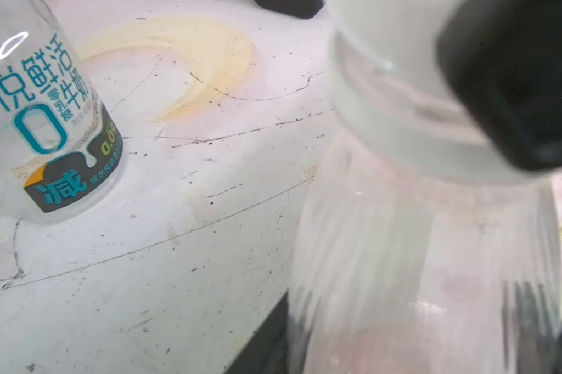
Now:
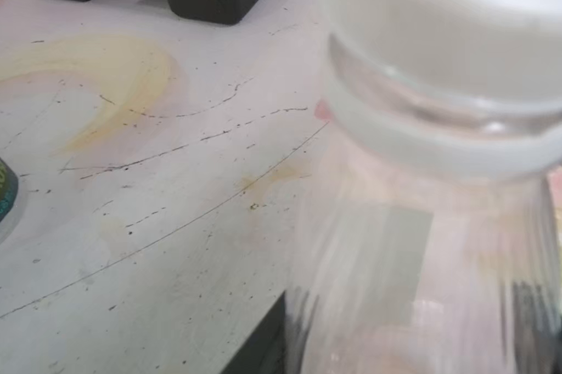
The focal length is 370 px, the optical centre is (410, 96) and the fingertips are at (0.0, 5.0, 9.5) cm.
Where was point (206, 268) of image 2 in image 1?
[276, 246]
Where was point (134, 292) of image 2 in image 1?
[213, 258]
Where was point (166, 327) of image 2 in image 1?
[239, 296]
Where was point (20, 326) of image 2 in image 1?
[118, 273]
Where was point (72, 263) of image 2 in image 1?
[162, 223]
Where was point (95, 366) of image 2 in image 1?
[178, 321]
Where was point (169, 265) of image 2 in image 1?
[244, 238]
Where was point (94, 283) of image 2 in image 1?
[179, 245]
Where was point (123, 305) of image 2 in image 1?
[203, 269]
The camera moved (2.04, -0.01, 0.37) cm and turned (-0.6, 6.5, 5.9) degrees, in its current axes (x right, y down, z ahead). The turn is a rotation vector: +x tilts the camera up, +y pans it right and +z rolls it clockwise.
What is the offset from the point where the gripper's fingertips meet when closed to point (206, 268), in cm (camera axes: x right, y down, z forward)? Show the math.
Same point in image 1: (276, 246)
Lens distortion: small
Corrected for the turn = (276, 246) rotated by (0.6, -6.5, -5.9) degrees = (244, 264)
Parallax in x = 244 − 206 = 38 px
Pixels from centre = 244 − 410 = -166 px
Depth = (focal length × move right − pixels from centre × move ahead) / parallax = (370 × 2.04 − (-166) × 0.37) / 38 = (754.8 − (-61.42)) / 38 = 816.22 / 38 = 21.5 cm
Right of the camera ≈ -11.9 cm
Down from the camera ≈ 9.4 cm
Offset = (right, down, depth) − fingertips = (-11.9, 9.4, 21.5) − (0.0, 5.0, 9.5) = (-11.9, 4.4, 12.0) cm
Would closing now pinch that exact spot? no
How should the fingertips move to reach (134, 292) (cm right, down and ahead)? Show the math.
Same point in image 1: (213, 258)
Lens distortion: small
Corrected for the turn = (213, 258) rotated by (0.6, -6.5, -5.9) degrees = (176, 287)
Parallax in x = 176 − 134 = 42 px
Pixels from centre = 176 − 410 = -234 px
Depth = (focal length × move right − pixels from centre × move ahead) / parallax = (370 × 2.04 − (-234) × 0.37) / 42 = (754.8 − (-86.58)) / 42 = 841.38 / 42 = 20.0 cm
Right of the camera ≈ -15.0 cm
Down from the camera ≈ 10.0 cm
Offset = (right, down, depth) − fingertips = (-15.0, 10.0, 20.0) − (0.0, 5.0, 9.5) = (-15.0, 5.0, 10.5) cm
Would closing now pinch that exact spot? no
